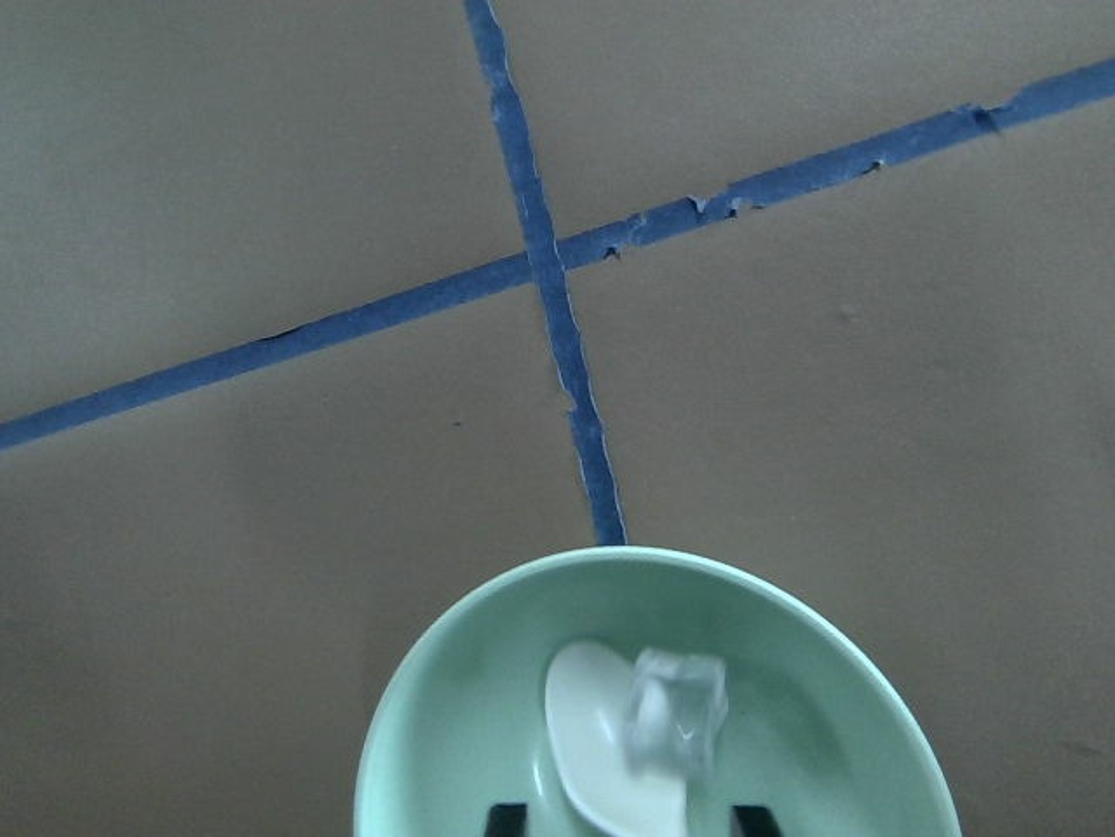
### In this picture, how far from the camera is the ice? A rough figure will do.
8 inches

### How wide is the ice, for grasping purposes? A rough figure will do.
1 inch

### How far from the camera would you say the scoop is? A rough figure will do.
8 inches

